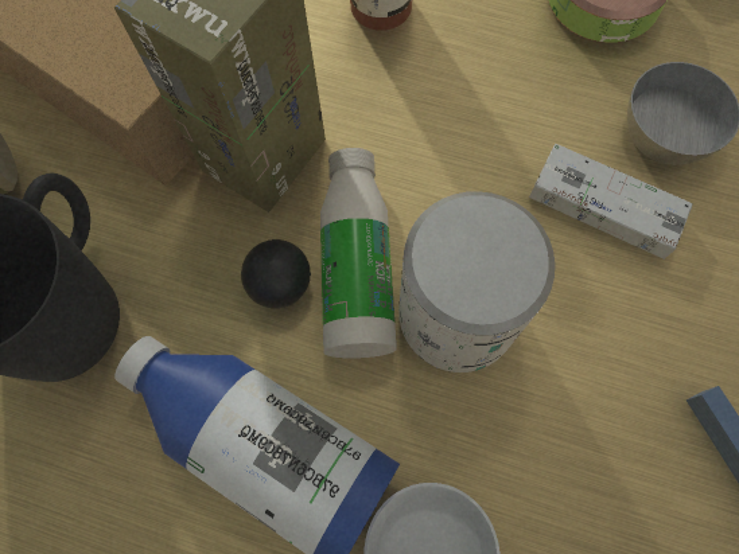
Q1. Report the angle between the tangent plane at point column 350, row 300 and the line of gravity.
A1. Approximately 80°

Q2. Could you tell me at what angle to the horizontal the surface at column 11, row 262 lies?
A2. Approximately 85°

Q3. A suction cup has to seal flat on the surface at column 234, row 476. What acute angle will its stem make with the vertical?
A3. Approximately 38°

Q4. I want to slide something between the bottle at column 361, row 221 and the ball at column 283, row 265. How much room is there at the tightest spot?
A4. Approximately 0.7 cm

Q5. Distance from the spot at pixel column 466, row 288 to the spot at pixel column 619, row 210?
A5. Approximately 16.3 cm

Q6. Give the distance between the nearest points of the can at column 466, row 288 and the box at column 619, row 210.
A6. Approximately 5.8 cm

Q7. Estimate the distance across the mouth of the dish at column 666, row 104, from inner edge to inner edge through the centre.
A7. Approximately 6.9 cm

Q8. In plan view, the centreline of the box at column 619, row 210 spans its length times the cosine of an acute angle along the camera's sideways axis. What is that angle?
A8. Approximately 28°

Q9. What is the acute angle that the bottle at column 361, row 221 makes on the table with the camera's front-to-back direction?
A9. Approximately 0°

